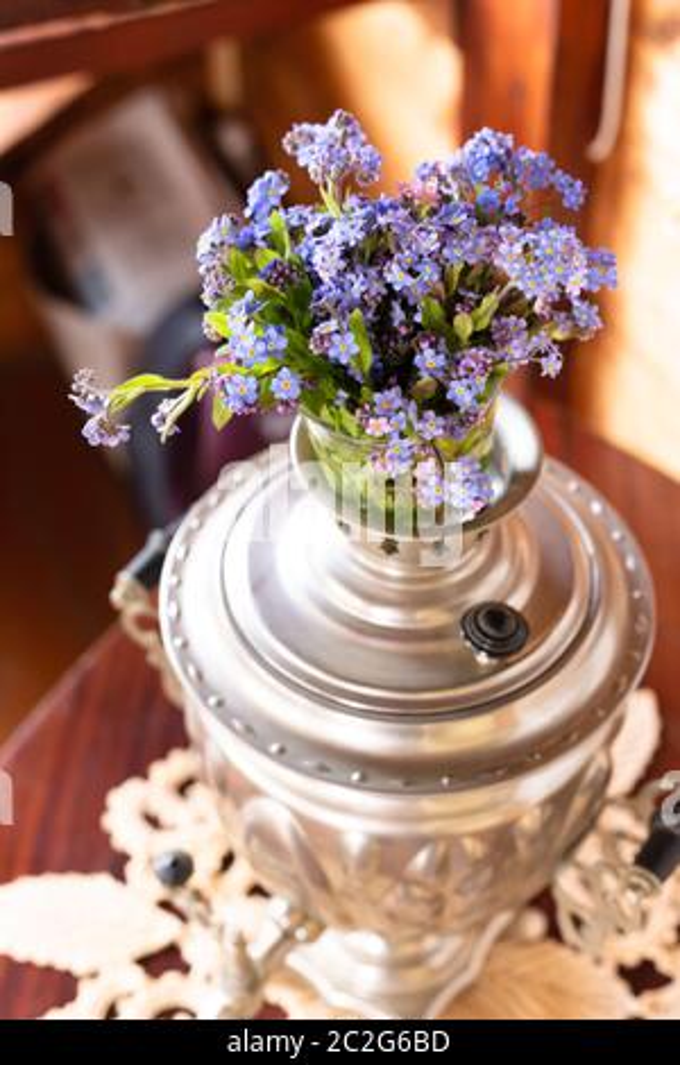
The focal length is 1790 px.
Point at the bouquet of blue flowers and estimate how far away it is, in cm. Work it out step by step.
Location: (386, 307)
Opposite edges: (73, 397), (608, 252)
Span in pixels = √((608 − 73)² + (397 − 252)²) = 554 px
Real span ≈ 22.6 cm
Depth = focal length × real span / span in pixels = 1790 × 22.6 / 554 = 73.0 cm
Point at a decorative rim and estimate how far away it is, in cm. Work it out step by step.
Location: (438, 773)
Opposite edges: (180, 674), (651, 646)
Span in pixels = √((651 − 180)² + (674 − 646)²) = 472 px
Real span ≈ 21.8 cm
Depth = focal length × real span / span in pixels = 1790 × 21.8 / 472 = 82.7 cm
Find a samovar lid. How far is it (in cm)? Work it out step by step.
Location: (406, 628)
Opposite edges: (162, 619), (651, 628)
Span in pixels = √((651 − 162)² + (628 − 619)²) = 489 px
Real span ≈ 22.4 cm
Depth = focal length × real span / span in pixels = 1790 × 22.4 / 489 = 82.0 cm
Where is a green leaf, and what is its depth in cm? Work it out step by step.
Location: (141, 388)
Opposite edges: (109, 399), (191, 379)
Span in pixels = √((191 − 109)² + (399 − 379)²) = 84 px
Real span ≈ 3.4 cm
Depth = focal length × real span / span in pixels = 1790 × 3.4 / 84 = 72.5 cm
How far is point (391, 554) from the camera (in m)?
0.805
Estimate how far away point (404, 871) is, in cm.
82.5
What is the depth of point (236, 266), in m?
0.734
